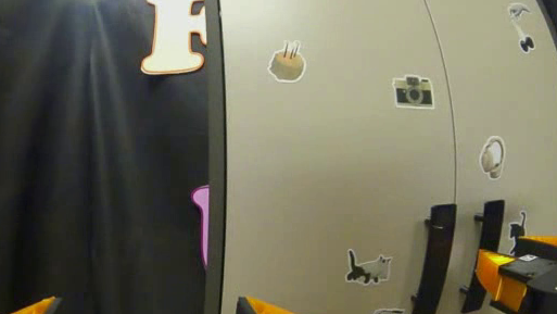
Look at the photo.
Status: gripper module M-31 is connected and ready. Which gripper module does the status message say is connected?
The connected gripper module is M-31.

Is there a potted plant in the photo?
No, there isn't.

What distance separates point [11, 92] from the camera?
about 52.8 cm

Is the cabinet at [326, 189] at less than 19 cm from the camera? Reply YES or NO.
NO

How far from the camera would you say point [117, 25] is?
about 89.3 cm

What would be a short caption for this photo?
Pale cabinet doors decorated with stickers

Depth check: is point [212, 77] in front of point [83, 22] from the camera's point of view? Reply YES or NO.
YES

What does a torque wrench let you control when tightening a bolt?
How much torque is applied

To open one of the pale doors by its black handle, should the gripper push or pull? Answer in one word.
Pull

